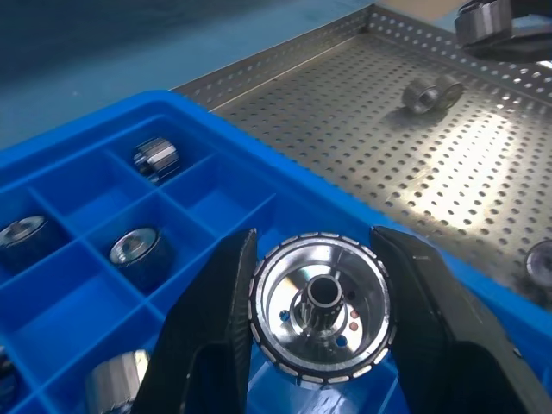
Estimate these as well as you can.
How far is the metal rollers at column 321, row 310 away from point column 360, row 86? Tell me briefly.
It comes to 378 mm.
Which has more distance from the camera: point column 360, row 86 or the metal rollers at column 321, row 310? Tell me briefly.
Point column 360, row 86, it's more distant.
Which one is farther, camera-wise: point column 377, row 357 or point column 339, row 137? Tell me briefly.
Point column 339, row 137 sits farther back.
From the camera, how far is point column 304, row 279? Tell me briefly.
92 mm from the camera.
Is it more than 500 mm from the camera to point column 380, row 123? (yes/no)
no
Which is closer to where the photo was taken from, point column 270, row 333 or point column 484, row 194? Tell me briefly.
Point column 270, row 333 is closest.
